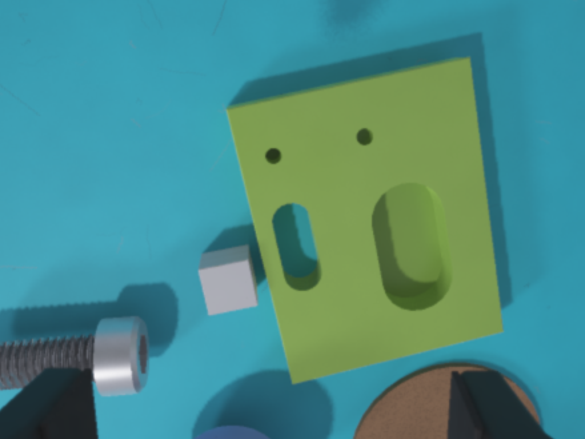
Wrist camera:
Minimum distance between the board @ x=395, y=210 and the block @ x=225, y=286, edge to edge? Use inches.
about 0.2 inches
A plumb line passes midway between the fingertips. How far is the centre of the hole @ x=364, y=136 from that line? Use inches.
about 2.3 inches
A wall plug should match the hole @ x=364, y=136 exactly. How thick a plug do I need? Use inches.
about 0.3 inches
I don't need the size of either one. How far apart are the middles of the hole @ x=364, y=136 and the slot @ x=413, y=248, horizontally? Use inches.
about 2.0 inches
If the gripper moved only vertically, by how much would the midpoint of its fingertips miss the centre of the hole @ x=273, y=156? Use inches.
about 1.3 inches
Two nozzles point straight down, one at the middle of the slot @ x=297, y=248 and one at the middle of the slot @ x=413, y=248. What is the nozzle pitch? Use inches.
about 1.9 inches
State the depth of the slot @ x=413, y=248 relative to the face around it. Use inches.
about 0.6 inches
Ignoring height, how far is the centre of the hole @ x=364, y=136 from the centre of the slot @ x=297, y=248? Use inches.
about 2.1 inches
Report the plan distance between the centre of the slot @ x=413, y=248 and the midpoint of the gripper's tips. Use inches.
about 2.5 inches
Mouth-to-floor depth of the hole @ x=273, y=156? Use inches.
about 0.4 inches
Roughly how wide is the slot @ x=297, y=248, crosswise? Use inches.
about 0.6 inches
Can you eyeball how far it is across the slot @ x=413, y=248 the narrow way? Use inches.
about 1.2 inches
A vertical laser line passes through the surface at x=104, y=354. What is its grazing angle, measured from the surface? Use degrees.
about 59°
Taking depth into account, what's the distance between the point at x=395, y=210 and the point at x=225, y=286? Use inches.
about 3.1 inches
